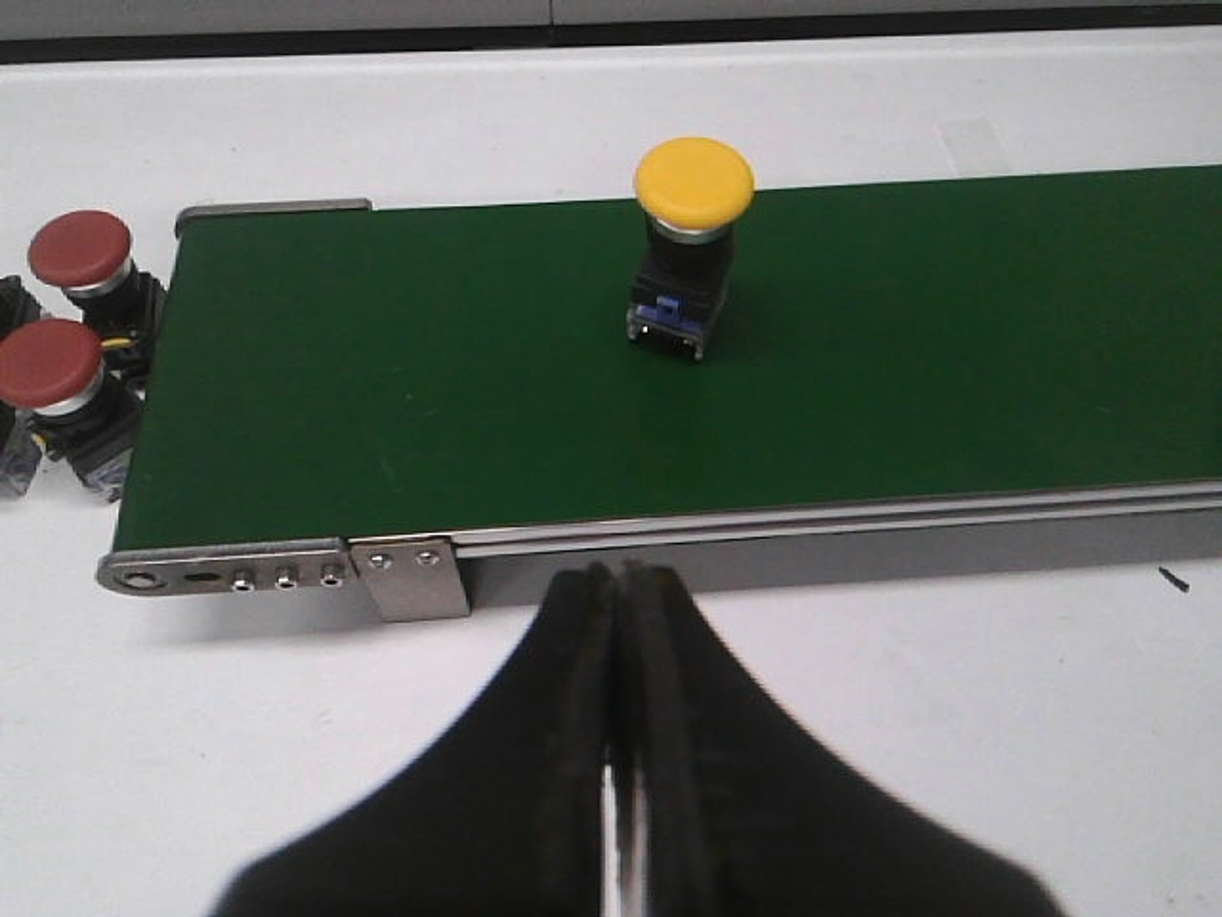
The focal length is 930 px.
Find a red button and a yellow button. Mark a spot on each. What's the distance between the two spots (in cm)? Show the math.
Red button: at (83, 247), depth ≈ 36.5 cm
Yellow button: at (694, 180), depth ≈ 28.9 cm
Gap in the image plane ≈ 23.0 cm
Depth gap = 36.5 - 28.9 = 7.6 cm
Straight-line distance = √(gap in the image plane² + depth gap²) = √(23.0² + 7.6²) = 24.2 cm
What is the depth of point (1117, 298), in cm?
36.6
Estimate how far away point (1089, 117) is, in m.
0.523
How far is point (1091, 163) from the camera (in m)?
0.504
